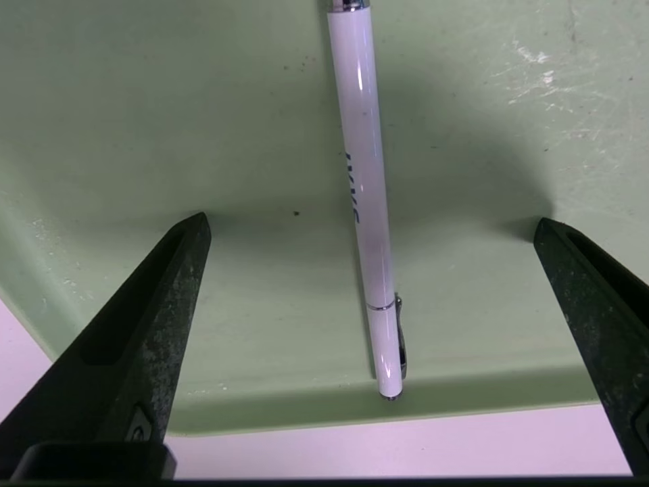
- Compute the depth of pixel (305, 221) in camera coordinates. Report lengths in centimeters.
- The camera is 12.7 centimeters from pixel (305, 221).
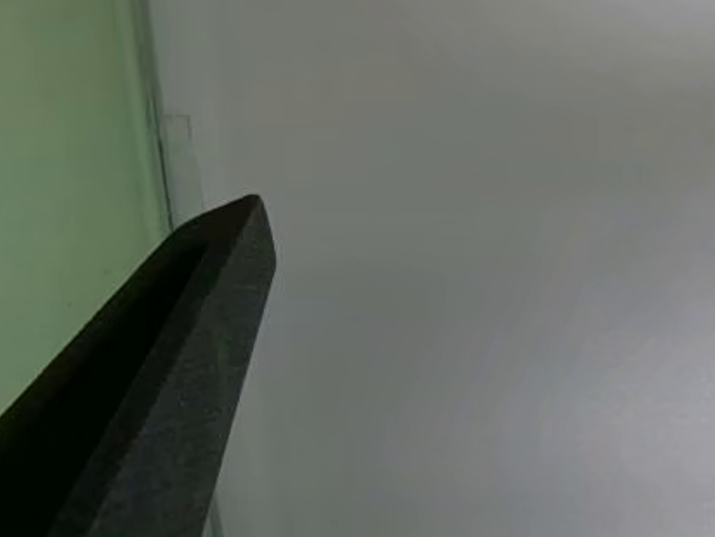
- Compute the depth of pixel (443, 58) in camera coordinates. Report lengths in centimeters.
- The camera is 23.6 centimeters from pixel (443, 58).
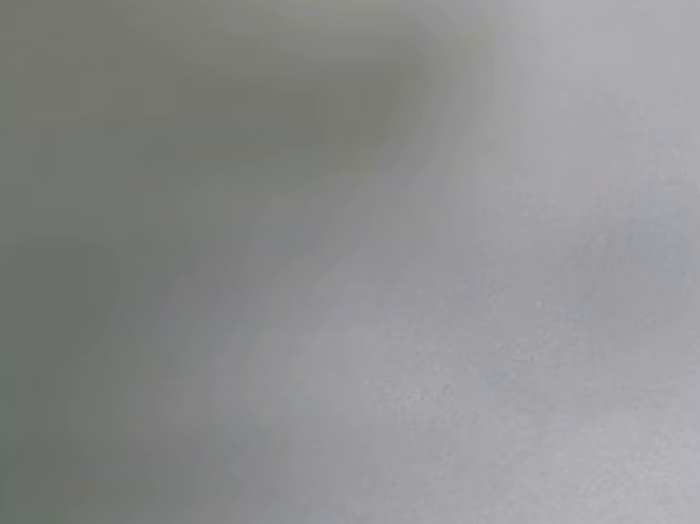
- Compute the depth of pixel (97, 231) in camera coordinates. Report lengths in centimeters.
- The camera is 24.1 centimeters from pixel (97, 231).
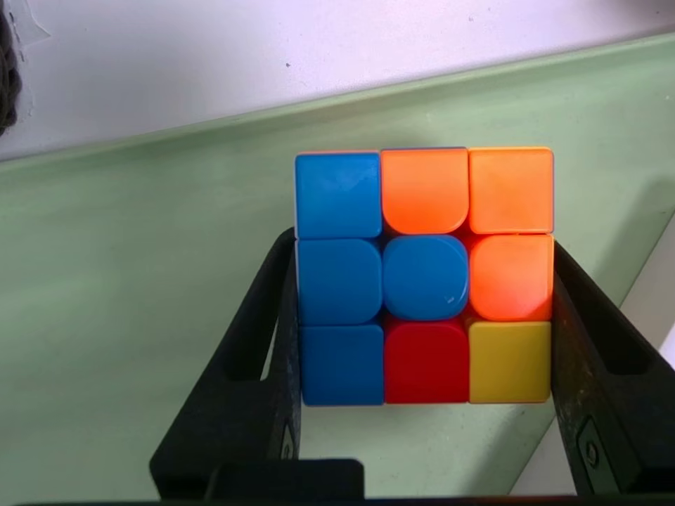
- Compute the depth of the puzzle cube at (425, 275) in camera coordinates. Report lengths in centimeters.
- The camera is 11.2 centimeters from the puzzle cube at (425, 275).
